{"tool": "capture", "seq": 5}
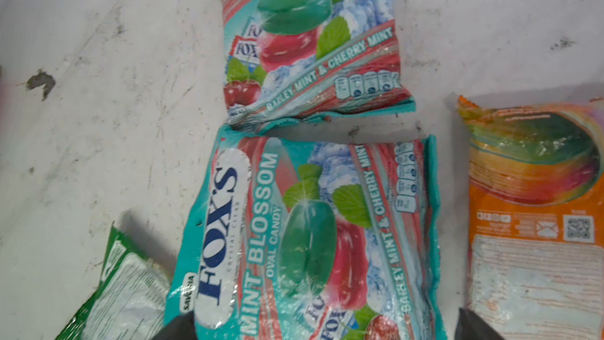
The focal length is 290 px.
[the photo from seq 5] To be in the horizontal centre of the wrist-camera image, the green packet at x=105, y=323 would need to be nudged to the right.
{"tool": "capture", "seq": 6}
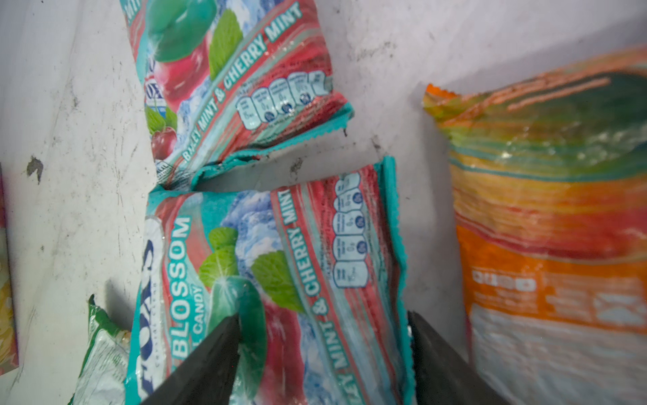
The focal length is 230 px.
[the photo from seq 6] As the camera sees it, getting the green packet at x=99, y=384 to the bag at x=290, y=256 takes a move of 13.1 cm right, 9.2 cm up and 6.0 cm back.
